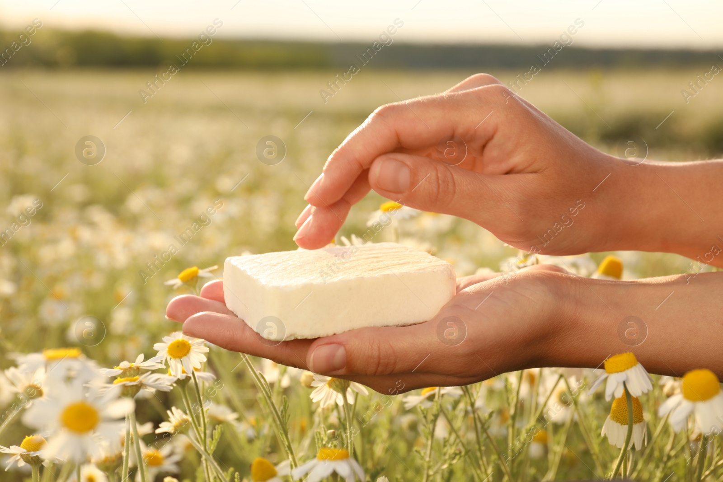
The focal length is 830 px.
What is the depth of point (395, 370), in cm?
39.2
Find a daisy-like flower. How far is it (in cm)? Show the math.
Location: (79, 420)
Endpoints: (24, 422), (133, 408)
Size in pixels = √((133 − 24)² + (422 − 408)²) = 110 px
Physical size ≈ 4.0 cm
Distance = focal length × physical size / size in pixels = 830 × 4.0 / 110 = 30.2 cm
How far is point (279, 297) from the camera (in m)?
0.407
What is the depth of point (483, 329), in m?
0.394
